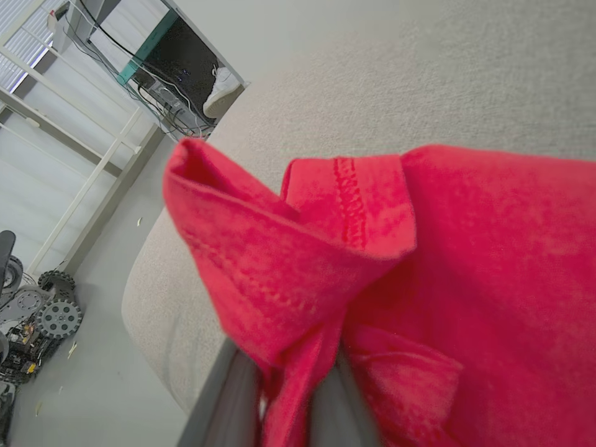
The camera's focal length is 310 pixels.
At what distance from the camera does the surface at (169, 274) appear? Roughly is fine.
37 centimetres
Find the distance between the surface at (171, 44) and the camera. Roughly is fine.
132 centimetres
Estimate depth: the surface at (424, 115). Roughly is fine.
22 centimetres
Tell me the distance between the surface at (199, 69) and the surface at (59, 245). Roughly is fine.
160 centimetres
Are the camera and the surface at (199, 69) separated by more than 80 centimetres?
yes
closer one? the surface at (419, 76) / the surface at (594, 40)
the surface at (594, 40)
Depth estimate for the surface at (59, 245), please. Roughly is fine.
201 centimetres
